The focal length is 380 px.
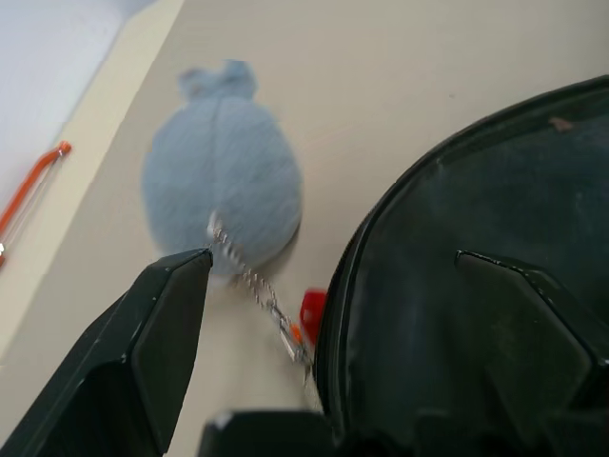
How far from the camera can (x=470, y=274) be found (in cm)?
9.9

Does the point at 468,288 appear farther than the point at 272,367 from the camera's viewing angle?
No

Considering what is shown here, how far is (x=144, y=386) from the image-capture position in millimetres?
61

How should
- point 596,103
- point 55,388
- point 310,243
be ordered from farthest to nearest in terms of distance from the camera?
point 310,243 → point 596,103 → point 55,388

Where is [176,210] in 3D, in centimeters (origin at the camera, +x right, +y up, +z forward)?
(-5.6, 0.9, 16.3)

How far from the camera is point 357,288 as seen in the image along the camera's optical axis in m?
0.133

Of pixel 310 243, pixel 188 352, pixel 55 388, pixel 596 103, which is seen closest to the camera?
pixel 55 388

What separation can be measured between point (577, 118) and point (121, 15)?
0.829 meters

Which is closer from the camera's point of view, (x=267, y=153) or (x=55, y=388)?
(x=55, y=388)

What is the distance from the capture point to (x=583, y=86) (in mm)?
138

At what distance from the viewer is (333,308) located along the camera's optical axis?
13.7 centimetres

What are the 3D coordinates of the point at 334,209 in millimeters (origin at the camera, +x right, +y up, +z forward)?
(15, 10, 183)

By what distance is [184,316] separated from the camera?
0.080 m

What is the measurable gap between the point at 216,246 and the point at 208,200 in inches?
0.82

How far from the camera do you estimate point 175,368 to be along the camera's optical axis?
2.90 inches

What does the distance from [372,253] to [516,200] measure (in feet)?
0.180

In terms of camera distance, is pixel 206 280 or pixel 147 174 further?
pixel 147 174

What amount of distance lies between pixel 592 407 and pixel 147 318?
7.6cm

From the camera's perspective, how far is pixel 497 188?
0.451 ft

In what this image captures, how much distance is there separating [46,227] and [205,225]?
0.373m

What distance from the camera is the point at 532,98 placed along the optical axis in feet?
0.470

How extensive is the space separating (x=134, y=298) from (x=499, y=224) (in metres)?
0.121

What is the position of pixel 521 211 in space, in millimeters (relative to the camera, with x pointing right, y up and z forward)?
(77, 7, 131)
